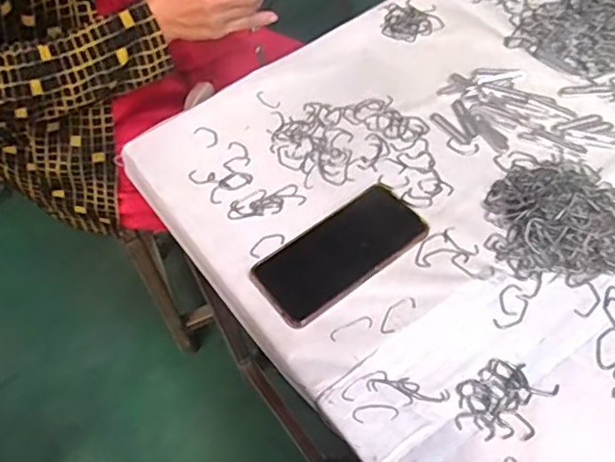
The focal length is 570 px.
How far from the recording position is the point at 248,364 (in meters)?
1.213

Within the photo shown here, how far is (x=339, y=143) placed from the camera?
2.111 ft

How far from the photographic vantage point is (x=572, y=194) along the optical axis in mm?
534

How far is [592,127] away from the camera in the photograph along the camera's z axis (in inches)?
24.86

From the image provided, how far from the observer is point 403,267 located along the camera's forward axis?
1.799ft

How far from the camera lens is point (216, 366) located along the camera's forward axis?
4.406 feet

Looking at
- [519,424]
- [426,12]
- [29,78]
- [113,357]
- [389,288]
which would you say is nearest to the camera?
[519,424]

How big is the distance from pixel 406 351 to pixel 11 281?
51.57 inches

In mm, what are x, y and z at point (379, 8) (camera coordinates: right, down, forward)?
(98, -302, 777)

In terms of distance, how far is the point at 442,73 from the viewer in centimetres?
69.2

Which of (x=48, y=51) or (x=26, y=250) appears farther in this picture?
(x=26, y=250)

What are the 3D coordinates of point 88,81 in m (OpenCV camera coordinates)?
(-0.237, -0.162, 0.623)

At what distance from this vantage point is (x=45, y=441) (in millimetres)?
1309

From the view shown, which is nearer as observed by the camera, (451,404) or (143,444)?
(451,404)

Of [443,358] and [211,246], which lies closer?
[443,358]

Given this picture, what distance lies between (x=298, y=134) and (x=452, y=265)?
233 millimetres

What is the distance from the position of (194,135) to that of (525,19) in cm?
45.2

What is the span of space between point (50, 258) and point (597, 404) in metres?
1.377

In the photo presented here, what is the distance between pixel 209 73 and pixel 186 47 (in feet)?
0.162

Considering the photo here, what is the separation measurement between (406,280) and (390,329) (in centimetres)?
5.3

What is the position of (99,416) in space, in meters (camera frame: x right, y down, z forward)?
(-0.479, 0.426, 1.321)

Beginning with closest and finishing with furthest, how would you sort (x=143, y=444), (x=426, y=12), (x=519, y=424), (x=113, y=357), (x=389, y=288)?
1. (x=519, y=424)
2. (x=389, y=288)
3. (x=426, y=12)
4. (x=143, y=444)
5. (x=113, y=357)

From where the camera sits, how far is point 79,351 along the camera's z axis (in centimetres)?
140.3
